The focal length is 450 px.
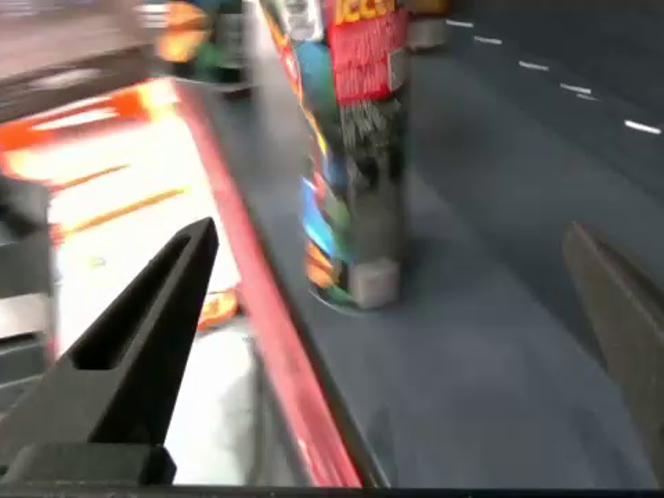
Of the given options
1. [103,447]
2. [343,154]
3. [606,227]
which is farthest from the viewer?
[606,227]

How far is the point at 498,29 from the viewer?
0.477 meters

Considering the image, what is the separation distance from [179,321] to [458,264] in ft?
0.843

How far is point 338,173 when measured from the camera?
0.773ft

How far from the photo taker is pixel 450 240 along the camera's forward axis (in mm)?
341

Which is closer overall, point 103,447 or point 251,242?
point 103,447

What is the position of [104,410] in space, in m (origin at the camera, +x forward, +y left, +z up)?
(0.072, 0.035, -0.025)

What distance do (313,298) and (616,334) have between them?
23.0 cm

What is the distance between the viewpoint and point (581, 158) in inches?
15.85

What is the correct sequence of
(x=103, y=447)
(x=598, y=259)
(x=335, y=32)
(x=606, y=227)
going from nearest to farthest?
(x=103, y=447), (x=598, y=259), (x=335, y=32), (x=606, y=227)

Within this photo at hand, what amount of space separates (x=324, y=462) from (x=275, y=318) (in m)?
0.098

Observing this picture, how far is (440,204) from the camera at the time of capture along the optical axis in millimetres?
372

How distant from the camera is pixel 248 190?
401mm

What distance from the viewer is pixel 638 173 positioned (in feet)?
1.198

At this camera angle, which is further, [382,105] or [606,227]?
[606,227]

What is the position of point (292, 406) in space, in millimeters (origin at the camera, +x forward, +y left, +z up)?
(269, 23, -93)

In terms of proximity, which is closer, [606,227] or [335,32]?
[335,32]

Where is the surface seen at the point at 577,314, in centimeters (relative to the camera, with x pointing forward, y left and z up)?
(28.5, -16.1, -4.3)

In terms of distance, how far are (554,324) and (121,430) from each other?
27.2cm

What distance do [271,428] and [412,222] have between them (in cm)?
18.5

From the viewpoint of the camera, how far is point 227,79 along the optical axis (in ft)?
1.571

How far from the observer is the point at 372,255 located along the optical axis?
0.270m

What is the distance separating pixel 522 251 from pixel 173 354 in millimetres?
290
